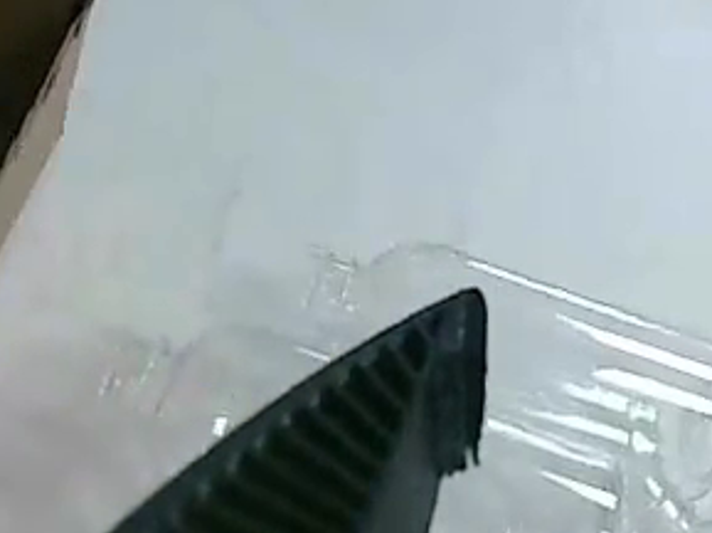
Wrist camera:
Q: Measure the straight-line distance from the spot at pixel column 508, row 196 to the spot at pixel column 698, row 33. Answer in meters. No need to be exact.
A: Approx. 0.19 m.
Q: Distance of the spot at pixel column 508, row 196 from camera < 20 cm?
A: No.
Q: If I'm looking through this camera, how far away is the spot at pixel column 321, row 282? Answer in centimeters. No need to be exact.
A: Approx. 33 cm.
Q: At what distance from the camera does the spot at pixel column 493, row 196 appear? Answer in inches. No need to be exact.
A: Approx. 15 in.
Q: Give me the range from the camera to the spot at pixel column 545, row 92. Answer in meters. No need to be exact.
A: Approx. 0.44 m.
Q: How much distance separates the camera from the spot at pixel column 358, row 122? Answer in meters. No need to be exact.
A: Approx. 0.39 m.
